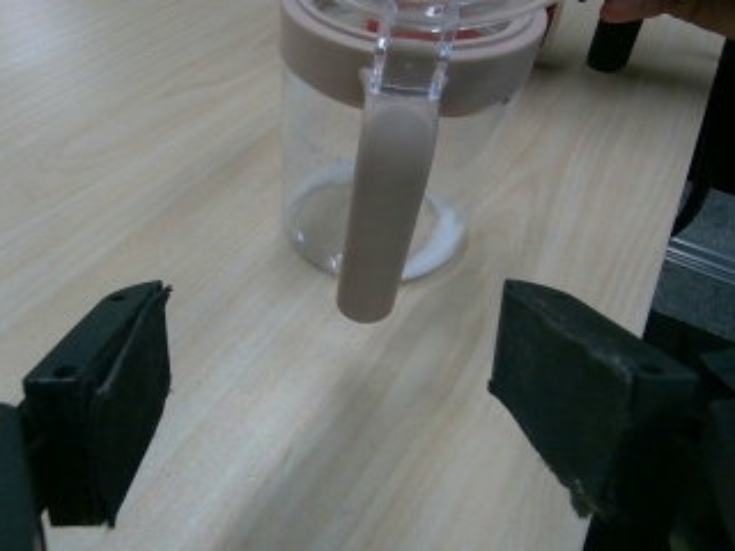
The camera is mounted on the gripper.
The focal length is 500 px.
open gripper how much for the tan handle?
17 mm
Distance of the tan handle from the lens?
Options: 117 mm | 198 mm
117 mm
